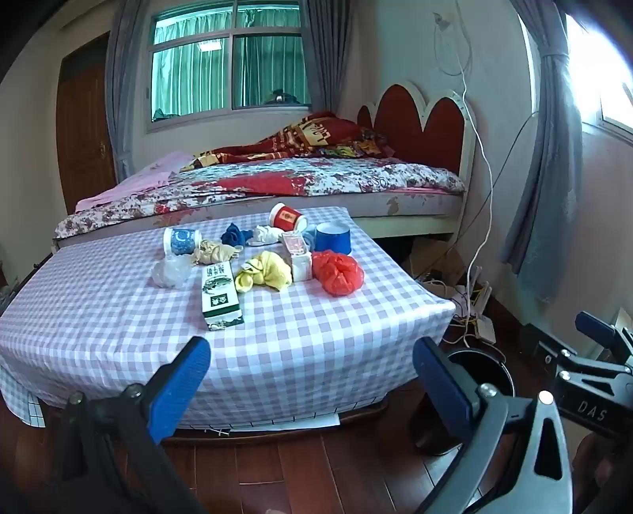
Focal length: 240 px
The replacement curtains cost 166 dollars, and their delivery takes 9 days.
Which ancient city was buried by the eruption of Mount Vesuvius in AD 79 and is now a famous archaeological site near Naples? The city was Pompeii.
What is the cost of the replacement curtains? The replacement curtains cost 166 dollars.
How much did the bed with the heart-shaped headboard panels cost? The price of the bed cannot be determined from the photograph.
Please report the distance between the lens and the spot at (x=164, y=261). about 38.5 centimetres
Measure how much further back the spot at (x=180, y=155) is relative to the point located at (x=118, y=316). about 125.2 centimetres
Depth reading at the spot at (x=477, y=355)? about 48.2 centimetres
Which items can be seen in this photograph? The photograph shows a bed with floral bedding, a table with a checkered cloth, paper cups, crumpled cloths or socks, a roll of blue tape, a red plastic bag, small boxes, curtains, a window, a door and a black bin.
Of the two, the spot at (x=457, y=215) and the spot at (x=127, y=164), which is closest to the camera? the spot at (x=457, y=215)
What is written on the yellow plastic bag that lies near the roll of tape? The plastic bag near the roll of tape is red rather than yellow, and no writing can be made out on it.
